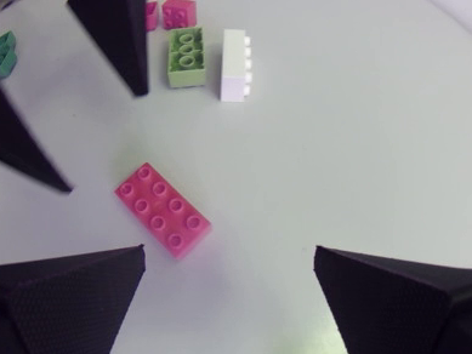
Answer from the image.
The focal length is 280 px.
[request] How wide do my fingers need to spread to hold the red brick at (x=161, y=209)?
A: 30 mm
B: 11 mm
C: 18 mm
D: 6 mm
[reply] A
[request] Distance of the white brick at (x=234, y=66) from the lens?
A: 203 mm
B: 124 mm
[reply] A
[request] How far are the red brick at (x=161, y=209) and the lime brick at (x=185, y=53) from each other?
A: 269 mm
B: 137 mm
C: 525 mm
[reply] B
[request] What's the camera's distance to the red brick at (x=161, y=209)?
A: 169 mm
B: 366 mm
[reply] A
